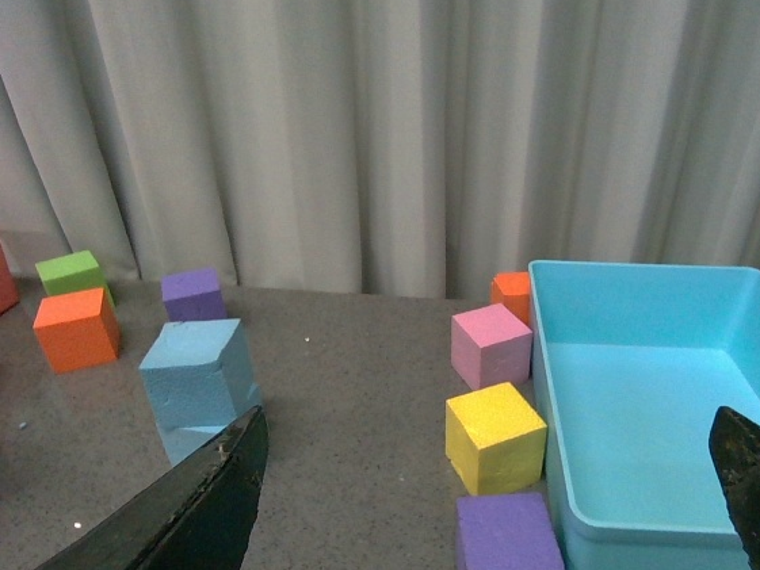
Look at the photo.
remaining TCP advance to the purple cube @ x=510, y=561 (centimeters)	12.0
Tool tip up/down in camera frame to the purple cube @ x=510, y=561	down
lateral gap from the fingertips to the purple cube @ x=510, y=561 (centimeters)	right 3.6
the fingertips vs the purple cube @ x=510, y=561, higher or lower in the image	higher
